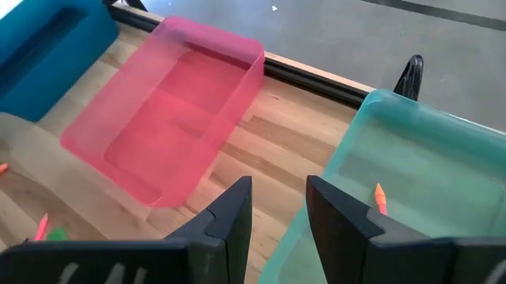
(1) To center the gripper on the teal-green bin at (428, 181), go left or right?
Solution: right
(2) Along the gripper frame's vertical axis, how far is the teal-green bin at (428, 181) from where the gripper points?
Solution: down: 96 millimetres
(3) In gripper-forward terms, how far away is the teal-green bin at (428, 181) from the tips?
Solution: approximately 175 millimetres
